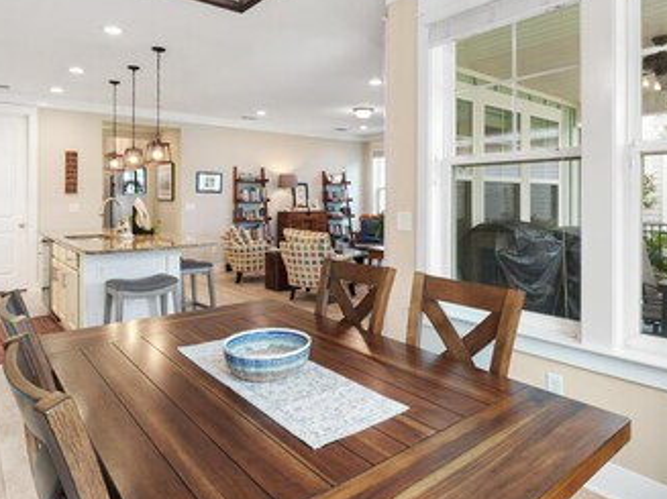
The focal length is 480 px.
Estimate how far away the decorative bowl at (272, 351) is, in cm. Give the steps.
Edges: (222, 355), (310, 355)
True size ~ 24.3 cm
Apparent size = 310 - 222 = 88 px
Distance from the camera = focal length * true size / apparent size = 480 * 24.3 / 88 = 132.5 cm
